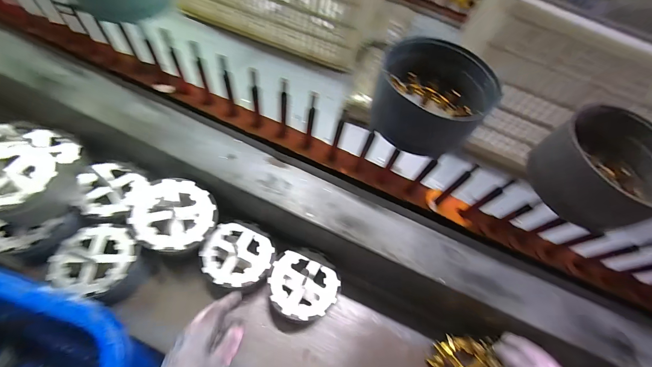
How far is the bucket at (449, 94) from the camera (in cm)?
34.9
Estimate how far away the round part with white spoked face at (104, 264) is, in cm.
51.3
